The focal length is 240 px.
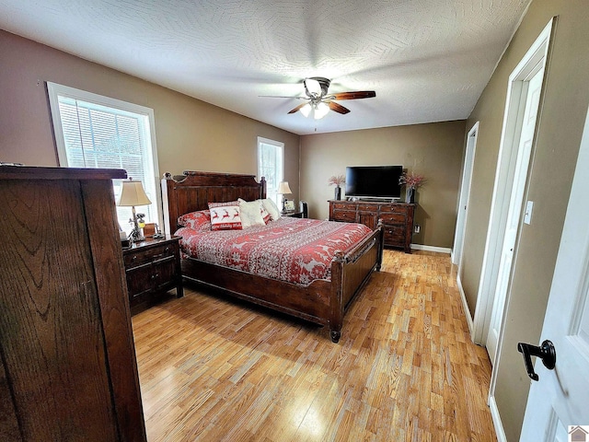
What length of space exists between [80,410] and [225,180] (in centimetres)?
343

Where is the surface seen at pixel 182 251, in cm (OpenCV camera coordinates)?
(-139, 38, 300)

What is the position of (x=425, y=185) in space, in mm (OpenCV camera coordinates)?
(2600, -703, 4801)

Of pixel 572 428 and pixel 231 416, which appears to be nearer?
pixel 572 428

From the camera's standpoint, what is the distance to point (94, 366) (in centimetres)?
73

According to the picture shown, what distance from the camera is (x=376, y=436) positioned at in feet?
4.39

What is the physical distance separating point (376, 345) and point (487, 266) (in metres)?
1.13

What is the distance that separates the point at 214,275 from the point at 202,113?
2375 millimetres

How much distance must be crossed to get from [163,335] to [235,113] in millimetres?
3426

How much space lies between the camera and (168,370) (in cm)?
179

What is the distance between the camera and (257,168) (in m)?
4.71

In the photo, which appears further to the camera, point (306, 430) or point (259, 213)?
point (259, 213)

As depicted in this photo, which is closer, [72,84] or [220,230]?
[72,84]

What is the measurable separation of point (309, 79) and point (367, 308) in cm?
250

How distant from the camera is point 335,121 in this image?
449 centimetres

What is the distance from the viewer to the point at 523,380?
3.66 feet

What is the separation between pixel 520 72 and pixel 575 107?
952mm

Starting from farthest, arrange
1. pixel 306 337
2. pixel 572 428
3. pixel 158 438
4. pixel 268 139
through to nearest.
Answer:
pixel 268 139
pixel 306 337
pixel 158 438
pixel 572 428

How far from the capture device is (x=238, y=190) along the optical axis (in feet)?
13.6

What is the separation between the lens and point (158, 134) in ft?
9.94

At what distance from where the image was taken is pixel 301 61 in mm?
2307

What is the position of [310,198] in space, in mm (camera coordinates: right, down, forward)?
(403, -564, 6055)

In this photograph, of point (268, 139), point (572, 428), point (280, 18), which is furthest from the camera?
point (268, 139)
